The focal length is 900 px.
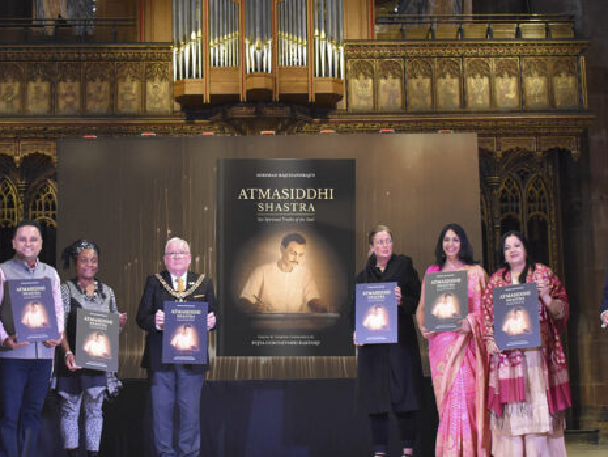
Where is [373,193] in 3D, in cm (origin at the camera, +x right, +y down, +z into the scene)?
(62, -32, 810)

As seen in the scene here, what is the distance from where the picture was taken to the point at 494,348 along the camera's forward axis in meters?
6.67

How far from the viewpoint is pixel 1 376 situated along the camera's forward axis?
6.24 meters

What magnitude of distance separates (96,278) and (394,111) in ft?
15.6

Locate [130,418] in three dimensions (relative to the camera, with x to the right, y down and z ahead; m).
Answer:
(-1.49, 1.62, 7.67)

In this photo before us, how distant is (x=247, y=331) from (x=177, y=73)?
12.6 ft

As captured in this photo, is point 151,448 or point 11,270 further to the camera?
point 151,448

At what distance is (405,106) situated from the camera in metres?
10.9

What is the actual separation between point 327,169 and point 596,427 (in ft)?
17.2

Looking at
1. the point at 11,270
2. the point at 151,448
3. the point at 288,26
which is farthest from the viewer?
the point at 288,26

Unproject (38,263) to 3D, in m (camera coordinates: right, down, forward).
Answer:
(-1.95, 0.26, 6.54)

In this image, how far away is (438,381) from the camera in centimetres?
690

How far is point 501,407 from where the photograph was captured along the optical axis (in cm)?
666

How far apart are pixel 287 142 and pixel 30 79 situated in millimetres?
4156

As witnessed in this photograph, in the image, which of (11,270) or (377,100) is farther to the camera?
(377,100)

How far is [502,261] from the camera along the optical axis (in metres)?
6.95

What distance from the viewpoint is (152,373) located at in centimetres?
683

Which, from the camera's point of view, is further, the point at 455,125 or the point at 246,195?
the point at 455,125

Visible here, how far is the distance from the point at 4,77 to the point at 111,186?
3.49 meters

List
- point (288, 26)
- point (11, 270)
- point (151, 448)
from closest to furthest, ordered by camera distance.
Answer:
1. point (11, 270)
2. point (151, 448)
3. point (288, 26)

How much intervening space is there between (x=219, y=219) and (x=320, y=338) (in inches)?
53.8

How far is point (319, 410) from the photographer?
25.3ft

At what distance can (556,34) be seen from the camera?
11355 millimetres
